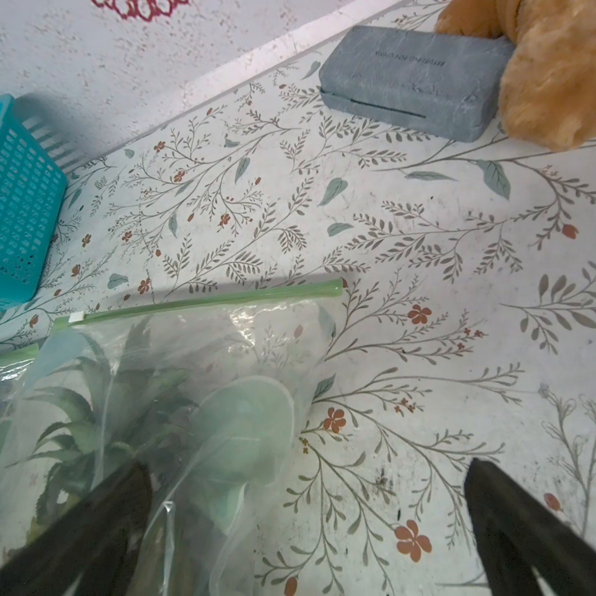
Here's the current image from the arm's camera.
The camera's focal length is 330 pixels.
how should the end effector move to reach the grey case at <420, 81>, relative to itself
Measure in cm.
right 9 cm, up 11 cm, forward 25 cm

Compute the lateral displacement of the green zip strip at <325, 288> from the center of the fingertips. Measure in cm.
right 1 cm

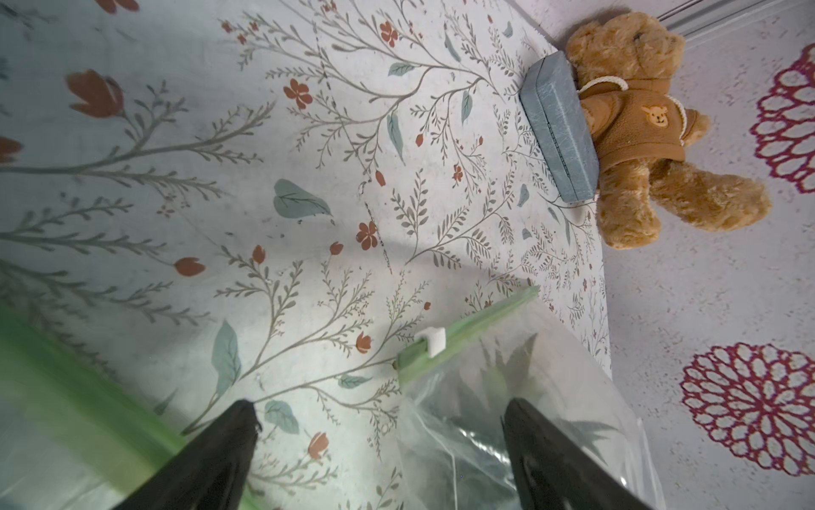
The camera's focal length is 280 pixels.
how should the end effector move to reach the grey case at <550, 100>, relative to itself
Measure in cm.
right 17 cm, up 9 cm, forward 27 cm

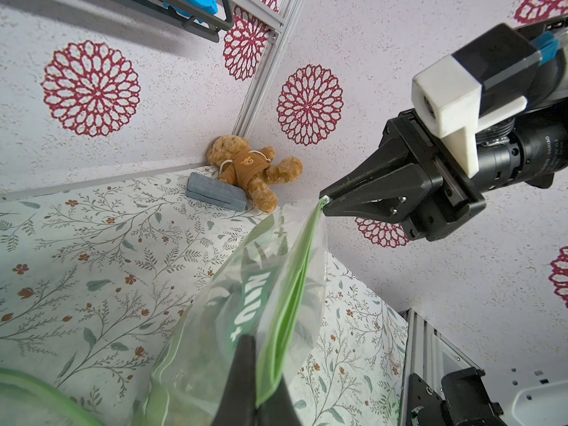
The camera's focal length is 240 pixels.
how should the end effector move to reach the green zip strip at <10, 383>, relative to itself
Measure in cm.
left 27 cm, down 18 cm, forward 9 cm

